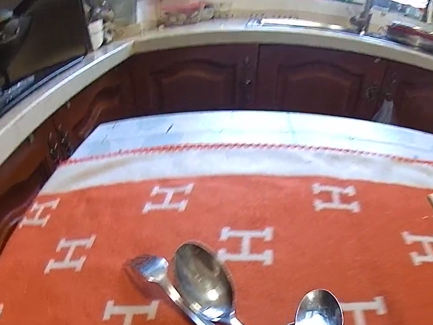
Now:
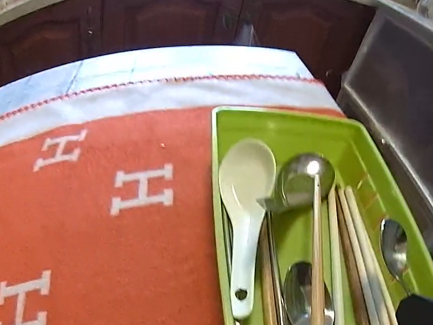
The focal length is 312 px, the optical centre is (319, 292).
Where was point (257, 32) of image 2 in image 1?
[394, 107]
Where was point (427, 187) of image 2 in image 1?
out of view
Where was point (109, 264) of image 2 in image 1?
[428, 300]
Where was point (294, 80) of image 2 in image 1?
out of view
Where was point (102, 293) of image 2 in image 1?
[431, 320]
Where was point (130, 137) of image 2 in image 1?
[395, 204]
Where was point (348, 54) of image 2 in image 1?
out of view
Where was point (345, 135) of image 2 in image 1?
out of view
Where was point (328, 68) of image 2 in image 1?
out of view
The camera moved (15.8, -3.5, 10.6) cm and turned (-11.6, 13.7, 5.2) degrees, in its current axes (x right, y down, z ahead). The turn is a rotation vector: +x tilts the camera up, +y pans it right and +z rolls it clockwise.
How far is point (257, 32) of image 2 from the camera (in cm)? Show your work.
Same point in image 1: (394, 107)
Lens distortion: too large to triangulate
Depth by eye ≈ 63.7 cm
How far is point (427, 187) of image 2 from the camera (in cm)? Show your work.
Same point in image 1: out of view, so can't triangulate
Depth by eye ≈ 69.8 cm
